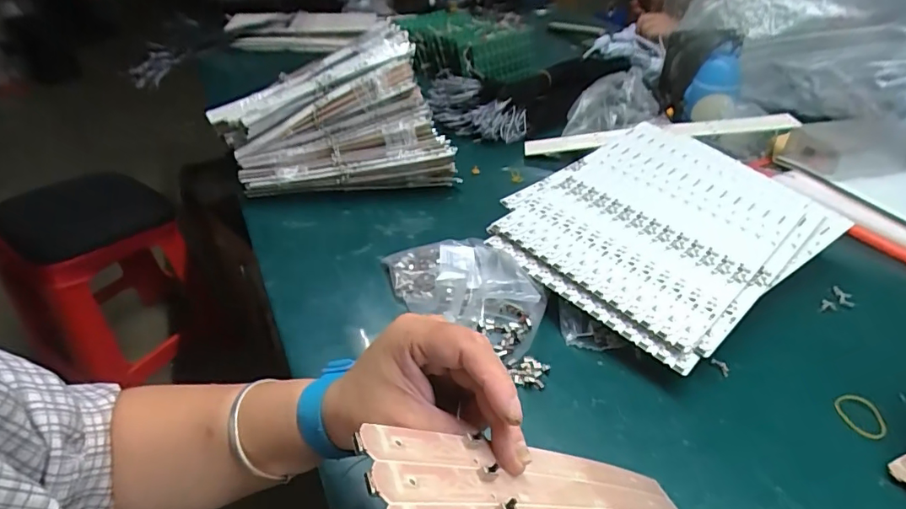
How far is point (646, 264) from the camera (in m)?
0.570
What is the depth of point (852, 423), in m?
0.427
